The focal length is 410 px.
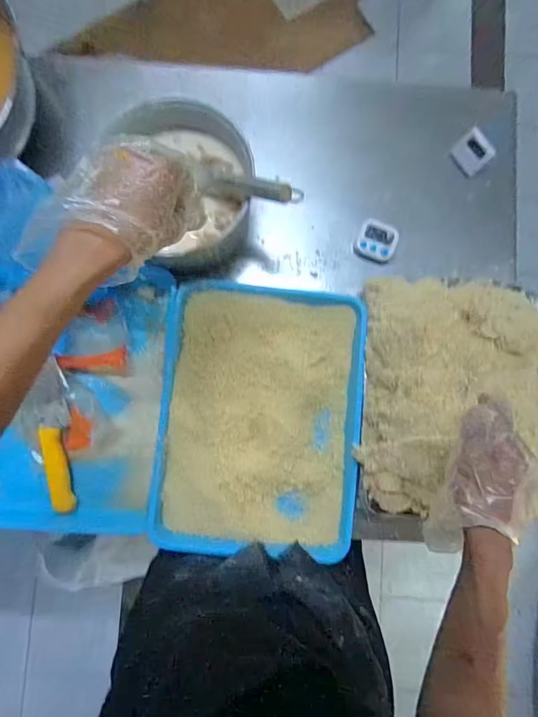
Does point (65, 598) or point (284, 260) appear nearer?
point (284, 260)

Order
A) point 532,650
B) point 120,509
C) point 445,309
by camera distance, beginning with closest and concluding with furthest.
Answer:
point 445,309 < point 120,509 < point 532,650

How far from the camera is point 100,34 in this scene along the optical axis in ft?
5.885

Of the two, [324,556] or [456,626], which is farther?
[324,556]

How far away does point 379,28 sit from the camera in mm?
1746

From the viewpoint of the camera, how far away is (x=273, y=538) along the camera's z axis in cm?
63.0

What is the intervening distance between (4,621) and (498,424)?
67.24 inches

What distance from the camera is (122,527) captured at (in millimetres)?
667

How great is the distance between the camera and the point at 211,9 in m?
1.765

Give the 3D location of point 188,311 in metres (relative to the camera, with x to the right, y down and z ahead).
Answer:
(-0.127, -0.074, 0.650)

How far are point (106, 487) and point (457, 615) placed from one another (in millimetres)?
523

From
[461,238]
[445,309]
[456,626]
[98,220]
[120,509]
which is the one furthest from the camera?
[461,238]

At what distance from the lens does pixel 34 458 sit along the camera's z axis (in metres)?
0.643

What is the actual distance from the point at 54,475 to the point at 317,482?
1.339ft

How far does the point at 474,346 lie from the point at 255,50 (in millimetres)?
1879

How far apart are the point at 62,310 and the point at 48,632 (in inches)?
64.48

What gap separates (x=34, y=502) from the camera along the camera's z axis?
641 mm

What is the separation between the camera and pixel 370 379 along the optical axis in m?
0.627

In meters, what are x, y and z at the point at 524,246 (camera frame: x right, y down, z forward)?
(1.073, -0.469, 1.725)

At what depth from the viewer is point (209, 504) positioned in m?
0.619

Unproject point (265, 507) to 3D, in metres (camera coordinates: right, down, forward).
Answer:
(-0.005, 0.231, 0.638)

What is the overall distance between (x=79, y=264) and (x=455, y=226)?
0.662 metres

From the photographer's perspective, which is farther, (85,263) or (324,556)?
(324,556)
